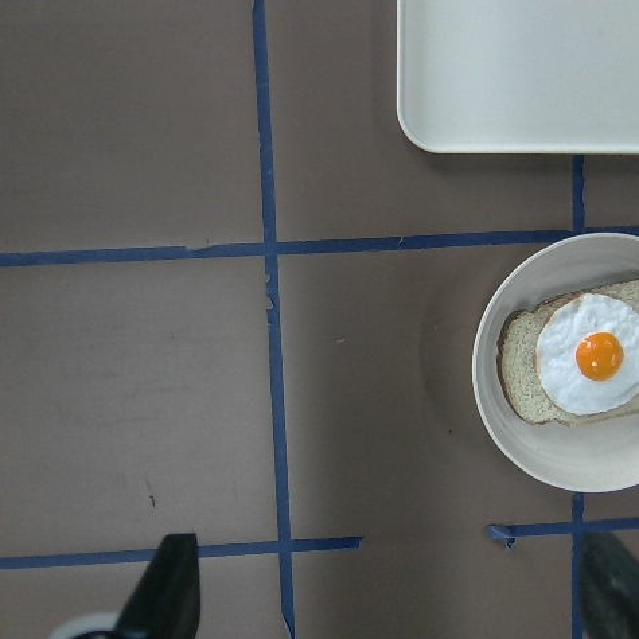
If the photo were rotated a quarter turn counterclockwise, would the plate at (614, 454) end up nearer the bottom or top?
top

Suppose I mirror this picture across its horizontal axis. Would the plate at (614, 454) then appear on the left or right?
right

